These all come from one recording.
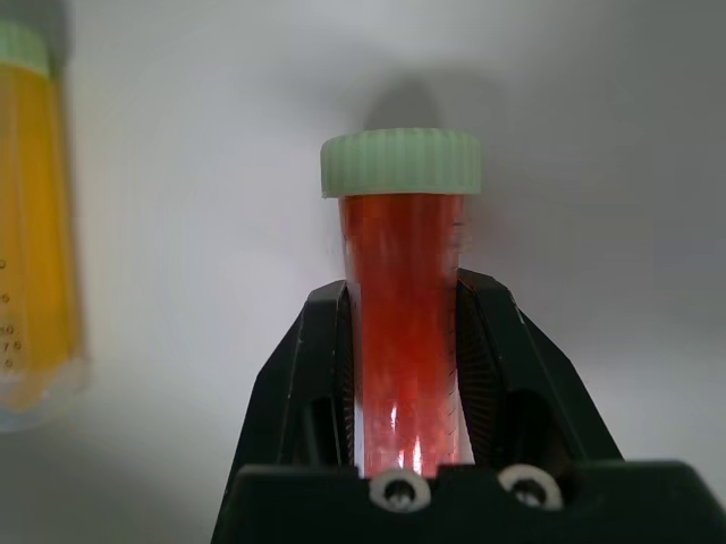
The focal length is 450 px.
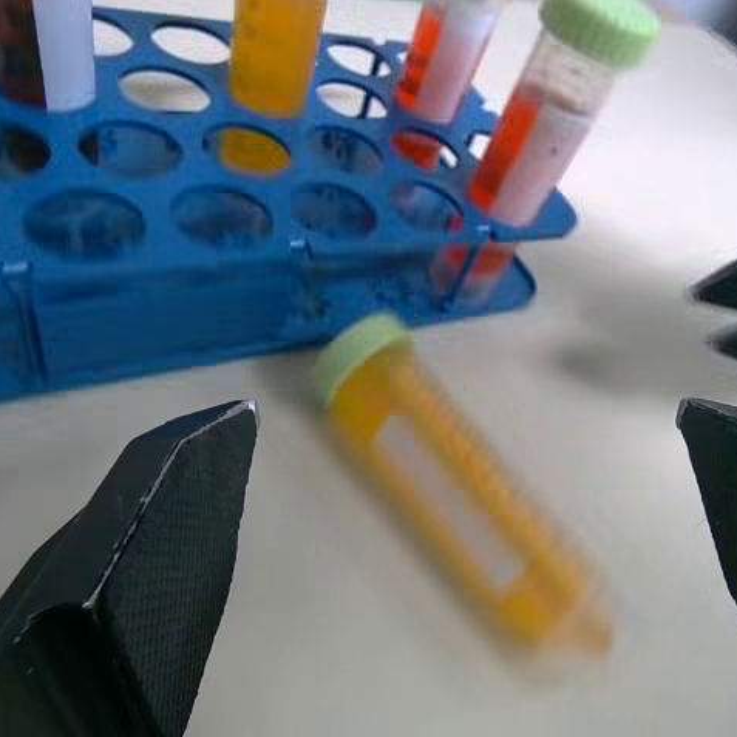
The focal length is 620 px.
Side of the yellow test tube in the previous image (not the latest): left.
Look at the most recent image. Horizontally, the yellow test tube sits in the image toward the right.
